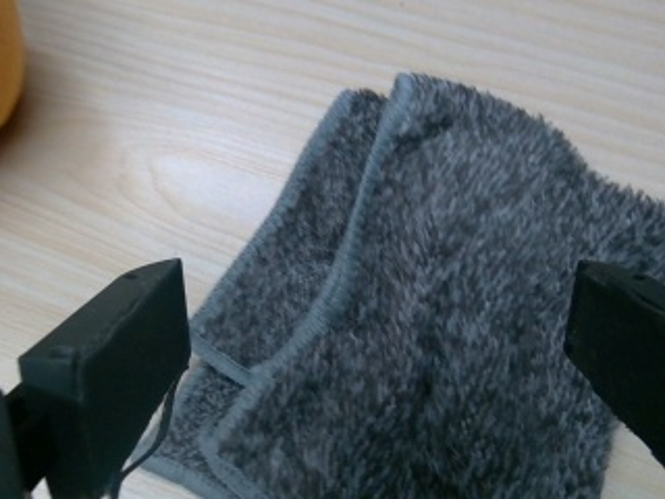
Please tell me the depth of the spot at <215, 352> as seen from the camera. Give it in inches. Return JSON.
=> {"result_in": 6.2}
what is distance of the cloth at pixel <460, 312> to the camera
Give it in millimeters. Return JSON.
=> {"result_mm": 158}
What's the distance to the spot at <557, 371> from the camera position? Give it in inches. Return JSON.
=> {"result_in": 5.9}
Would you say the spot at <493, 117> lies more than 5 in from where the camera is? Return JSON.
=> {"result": true}
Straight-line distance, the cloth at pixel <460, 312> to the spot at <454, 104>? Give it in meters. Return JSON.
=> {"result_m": 0.088}
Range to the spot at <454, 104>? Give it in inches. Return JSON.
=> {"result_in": 7.4}
